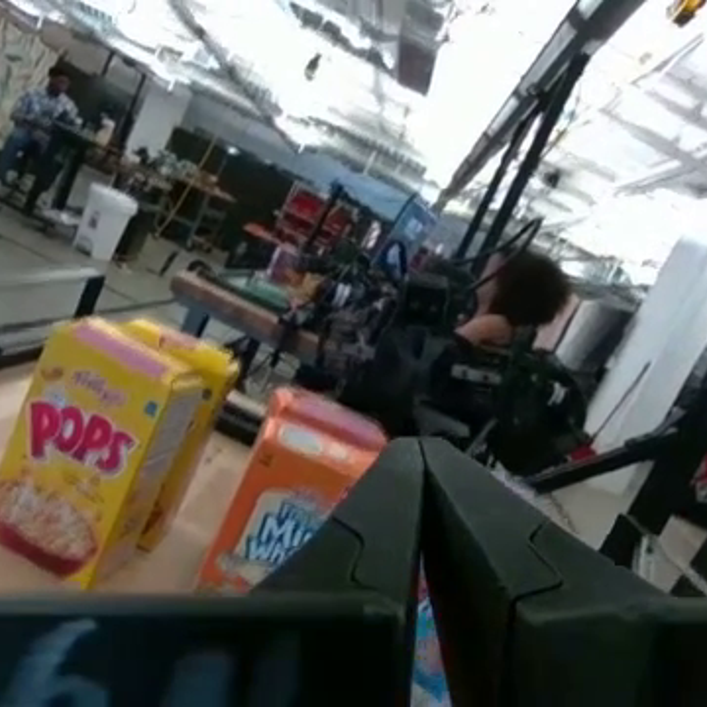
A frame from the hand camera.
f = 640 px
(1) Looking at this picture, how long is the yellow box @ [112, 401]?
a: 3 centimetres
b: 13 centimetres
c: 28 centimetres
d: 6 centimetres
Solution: b
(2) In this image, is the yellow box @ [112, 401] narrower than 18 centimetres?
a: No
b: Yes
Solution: b
